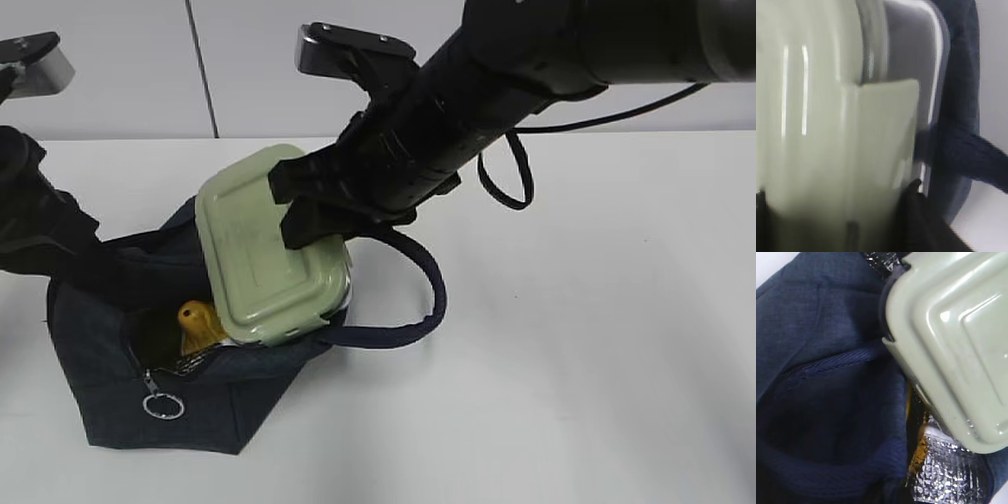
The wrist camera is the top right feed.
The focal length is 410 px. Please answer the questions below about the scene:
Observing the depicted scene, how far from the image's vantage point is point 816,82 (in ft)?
0.31

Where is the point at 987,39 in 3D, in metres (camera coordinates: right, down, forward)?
(0.068, -0.056, 0.275)

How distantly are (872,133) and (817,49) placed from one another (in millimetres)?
23

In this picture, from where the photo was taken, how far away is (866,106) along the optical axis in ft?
0.30

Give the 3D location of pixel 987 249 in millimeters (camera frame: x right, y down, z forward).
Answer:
(64, 76, 260)

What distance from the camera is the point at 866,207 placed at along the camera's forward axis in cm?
9.8

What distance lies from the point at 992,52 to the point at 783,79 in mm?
204

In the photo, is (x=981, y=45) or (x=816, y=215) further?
(x=981, y=45)

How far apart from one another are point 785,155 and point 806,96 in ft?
0.05

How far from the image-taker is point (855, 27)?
92 mm

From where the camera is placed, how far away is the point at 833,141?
0.09m

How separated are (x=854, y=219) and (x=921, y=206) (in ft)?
0.06

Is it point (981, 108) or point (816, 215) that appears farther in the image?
point (981, 108)

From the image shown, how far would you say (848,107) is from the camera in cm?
9.1

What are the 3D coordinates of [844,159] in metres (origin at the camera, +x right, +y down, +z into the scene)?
(-0.009, 0.008, 0.094)

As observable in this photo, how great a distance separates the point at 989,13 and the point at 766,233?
0.743 ft

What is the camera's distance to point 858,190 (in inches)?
3.79

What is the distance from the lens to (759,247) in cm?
9.2

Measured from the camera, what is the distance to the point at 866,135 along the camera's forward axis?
0.09 metres
